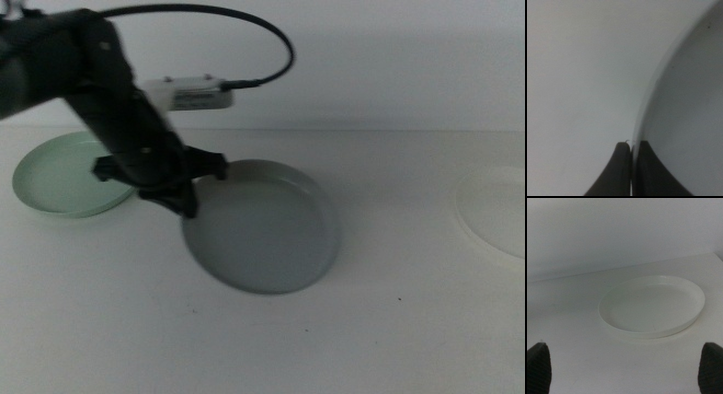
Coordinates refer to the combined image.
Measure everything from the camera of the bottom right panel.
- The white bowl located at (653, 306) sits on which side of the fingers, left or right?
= right
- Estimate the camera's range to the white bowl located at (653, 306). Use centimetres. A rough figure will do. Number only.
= 45
